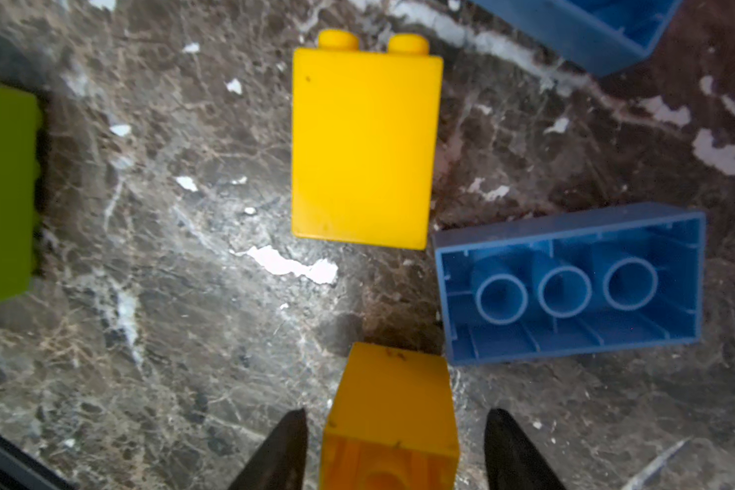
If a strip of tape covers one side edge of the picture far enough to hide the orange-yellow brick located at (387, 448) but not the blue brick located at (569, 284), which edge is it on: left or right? left
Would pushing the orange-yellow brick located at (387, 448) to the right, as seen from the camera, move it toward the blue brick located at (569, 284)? yes
